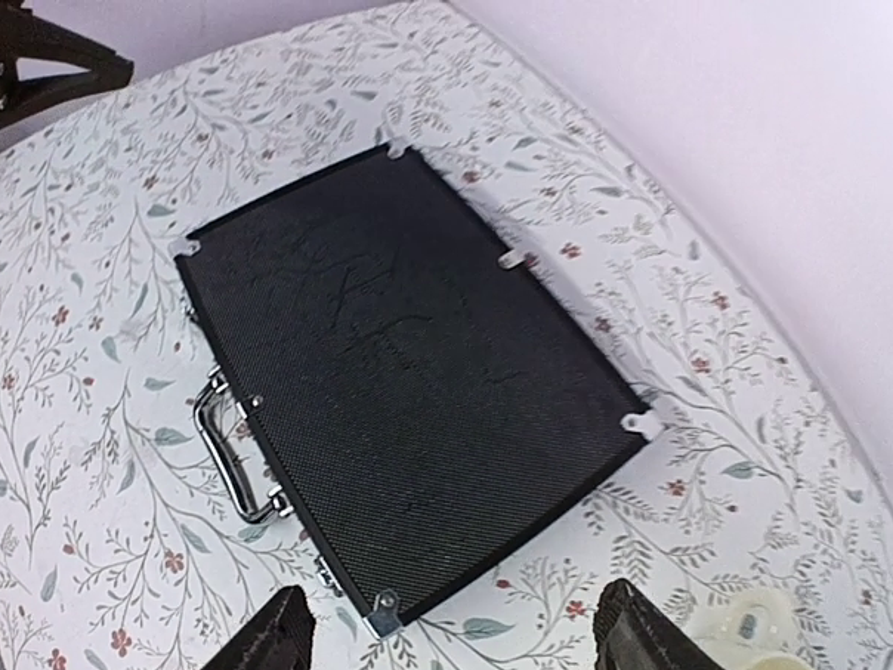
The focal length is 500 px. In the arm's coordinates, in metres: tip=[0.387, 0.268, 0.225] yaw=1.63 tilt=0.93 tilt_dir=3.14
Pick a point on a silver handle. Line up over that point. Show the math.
Silver handle: at (210, 398)
Spot straight below the gripper: (429, 602)
Offset right in the picture ≈ -0.152 m
Offset up in the picture ≈ 0.128 m
Picture right, in the arm's axes = (cos(yaw), sin(yaw)) = (cos(1.63), sin(1.63)) = (-0.059, 0.998)
Picture up, in the arm's axes = (-sin(yaw), cos(yaw)) = (-0.998, -0.059)
Move = offset right × picture right + offset up × picture up = -0.152 × (-0.059, 0.998) + 0.128 × (-0.998, -0.059) = (-0.119, -0.159) m
New position = tip + move = (0.387, 0.268) + (-0.119, -0.159) = (0.268, 0.109) m
Distance to move = √((-0.119)² + (-0.159)²) = 0.199 m
Lined up before the move (within 0.02 m)? 0.199 ≥ 0.02, so no
